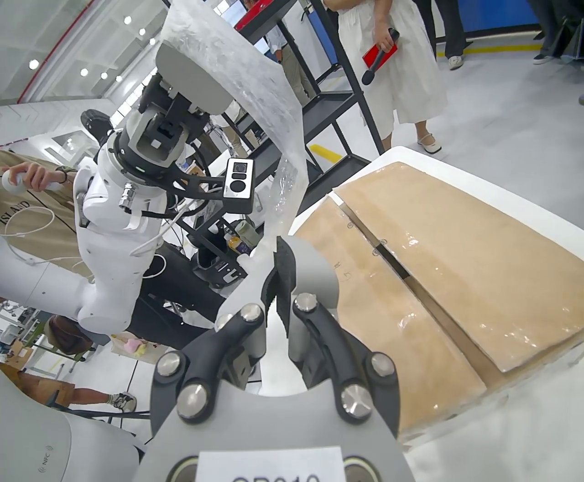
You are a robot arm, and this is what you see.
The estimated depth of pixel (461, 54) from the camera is one thousand eight hundred eighty-three millimetres.
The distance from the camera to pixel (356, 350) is seventy-one millimetres.
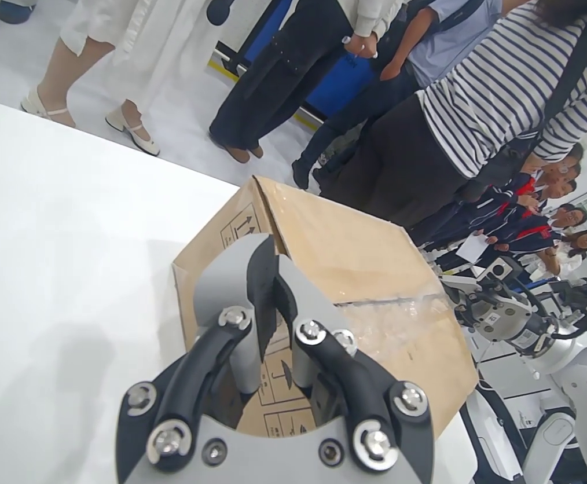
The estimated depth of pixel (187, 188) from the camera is three hundred ninety-four millimetres.
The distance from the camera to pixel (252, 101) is one thousand three hundred thirty-one millimetres.
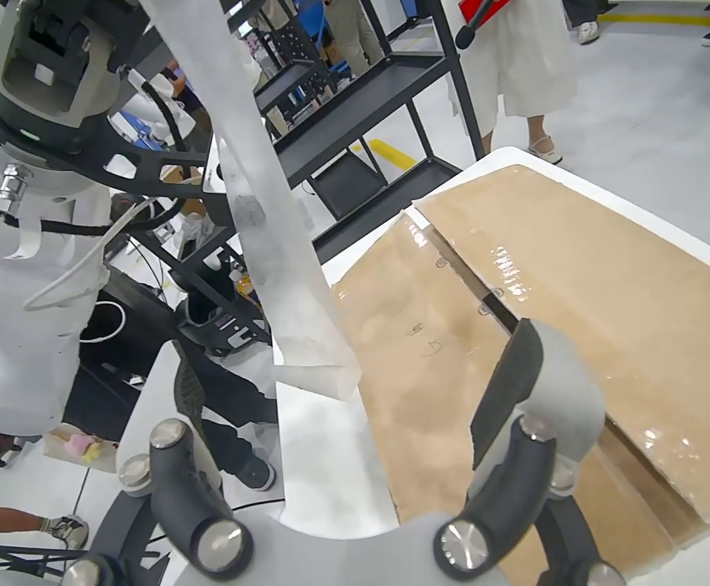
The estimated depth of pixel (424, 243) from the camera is three hundred five millimetres.
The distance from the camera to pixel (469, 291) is two hundred fifty millimetres.
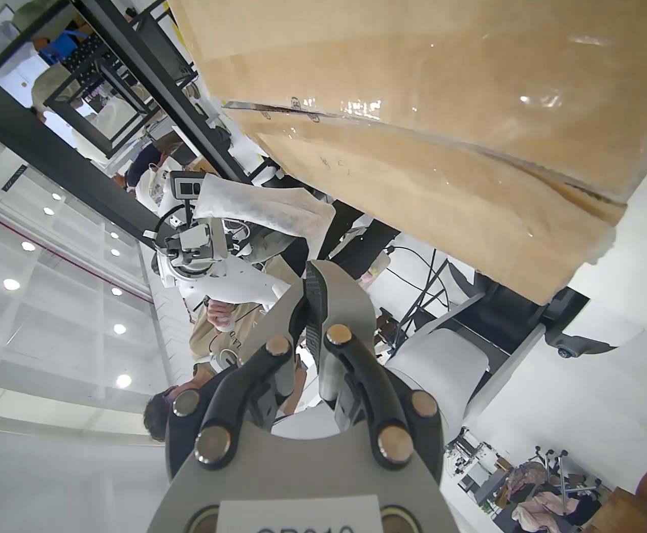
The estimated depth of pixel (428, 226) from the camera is one hundred seventy-nine millimetres.
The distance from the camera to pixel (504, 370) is five hundred ninety-three millimetres.
